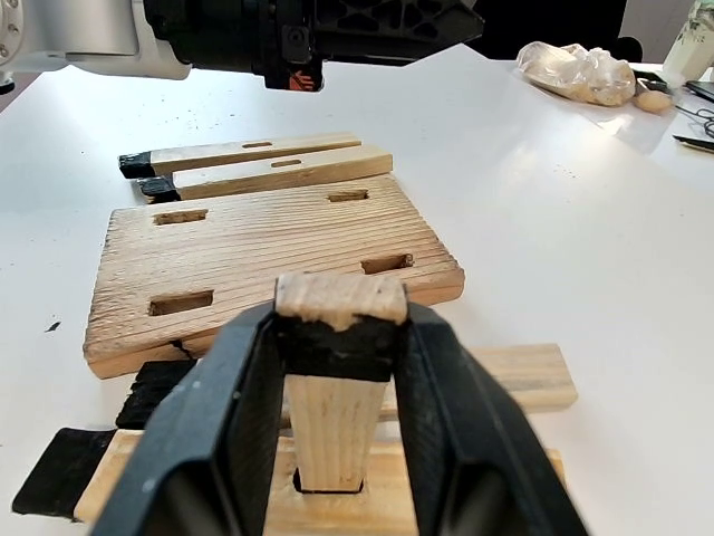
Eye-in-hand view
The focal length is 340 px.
**Question:** Depth to the held crossbar seen at x=329, y=429, please.
**Answer:** about 3.9 inches

**Question:** How much farther from the camera is the spot at pixel x=329, y=252 than the spot at pixel x=304, y=517?
**Answer:** about 4.1 inches

**Question:** I'd like the distance from the camera to the spot at pixel x=360, y=193.
**Answer:** about 10.5 inches

**Question:** distance the held crossbar seen at x=329, y=429 and the spot at pixel x=368, y=172
**Answer:** about 9.2 inches

**Question:** What's the range from the camera to the spot at pixel x=434, y=355?
**Answer:** about 2.7 inches

**Question:** Is the spot at pixel x=678, y=248 nearer the camera than the spot at pixel x=652, y=198 is? (yes/no)
**Answer:** yes

**Question:** Any idea how far the spot at pixel x=304, y=517 is from the spot at pixel x=434, y=355?
**Answer:** about 3.2 inches

**Question:** The spot at pixel x=678, y=248 from the spot at pixel x=652, y=198, distance?
**Answer:** about 2.8 inches

